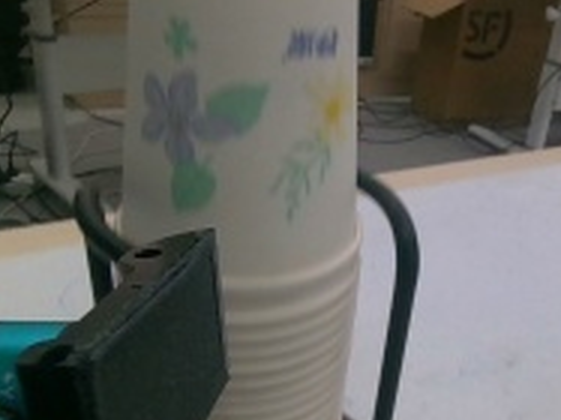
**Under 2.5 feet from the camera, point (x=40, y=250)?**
yes

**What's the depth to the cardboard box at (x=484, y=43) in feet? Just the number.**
8.6

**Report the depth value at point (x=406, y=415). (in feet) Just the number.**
1.0

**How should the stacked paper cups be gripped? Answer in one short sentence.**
Grip them gently around the sides so the thin walls don't get crushed.

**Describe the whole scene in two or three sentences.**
A stack of upside-down white cups with a floral print stands inside a dark curved frame at a pale tabletop. A black gripper part is close to the camera at the lower left, with something teal beside it. In the background there are cables on the floor, pale table legs and a brown cardboard box.

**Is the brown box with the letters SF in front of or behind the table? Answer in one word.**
Behind

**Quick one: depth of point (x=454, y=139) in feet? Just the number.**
8.7

